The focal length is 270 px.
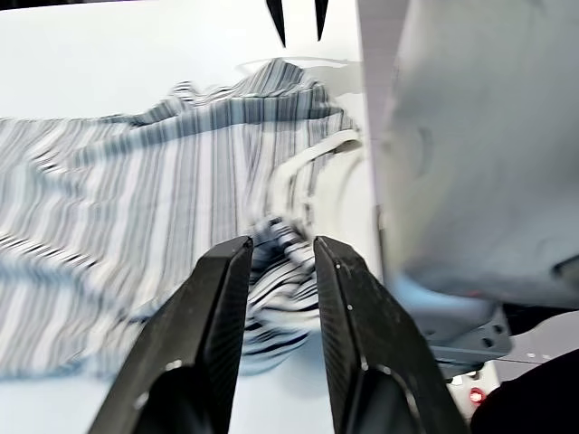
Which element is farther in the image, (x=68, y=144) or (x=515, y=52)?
(x=68, y=144)

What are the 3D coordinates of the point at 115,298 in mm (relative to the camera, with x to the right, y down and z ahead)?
(-132, 50, 207)

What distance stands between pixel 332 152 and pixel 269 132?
3.16 inches

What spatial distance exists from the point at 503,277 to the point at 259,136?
0.252 m

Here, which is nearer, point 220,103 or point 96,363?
point 96,363

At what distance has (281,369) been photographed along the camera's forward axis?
6.82 inches

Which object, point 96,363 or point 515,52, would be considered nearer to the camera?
point 515,52

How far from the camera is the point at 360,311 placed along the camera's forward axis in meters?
0.060

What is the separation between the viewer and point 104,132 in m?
0.321

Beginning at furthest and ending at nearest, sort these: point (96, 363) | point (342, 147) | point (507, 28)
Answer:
point (342, 147) > point (96, 363) > point (507, 28)

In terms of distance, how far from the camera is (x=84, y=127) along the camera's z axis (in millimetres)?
328

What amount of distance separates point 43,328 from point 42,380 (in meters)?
0.037

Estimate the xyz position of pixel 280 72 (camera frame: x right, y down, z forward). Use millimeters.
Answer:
(-12, -180, 309)

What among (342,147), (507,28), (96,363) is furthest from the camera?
(342,147)

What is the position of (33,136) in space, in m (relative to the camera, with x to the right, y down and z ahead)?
(-0.309, -0.115, 0.324)

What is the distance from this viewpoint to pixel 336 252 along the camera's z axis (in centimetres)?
7.9

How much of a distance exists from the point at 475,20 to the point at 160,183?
26.8 centimetres

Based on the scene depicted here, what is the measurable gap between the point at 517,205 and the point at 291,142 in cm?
22.7

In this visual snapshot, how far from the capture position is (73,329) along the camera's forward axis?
196mm

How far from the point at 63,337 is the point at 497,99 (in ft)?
0.910

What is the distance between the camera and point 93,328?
0.196 meters

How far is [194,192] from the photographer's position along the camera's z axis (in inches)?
10.49

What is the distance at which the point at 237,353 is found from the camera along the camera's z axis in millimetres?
74
